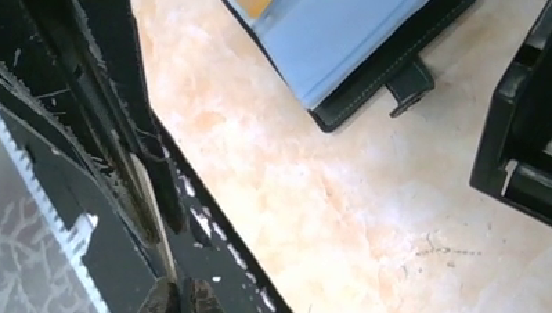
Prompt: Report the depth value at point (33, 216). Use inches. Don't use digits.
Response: eighteen inches

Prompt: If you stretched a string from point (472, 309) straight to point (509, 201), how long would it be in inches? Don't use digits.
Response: three inches

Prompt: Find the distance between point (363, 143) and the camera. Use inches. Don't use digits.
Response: thirteen inches

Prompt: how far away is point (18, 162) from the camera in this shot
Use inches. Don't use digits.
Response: nineteen inches

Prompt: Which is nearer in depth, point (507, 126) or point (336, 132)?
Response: point (507, 126)

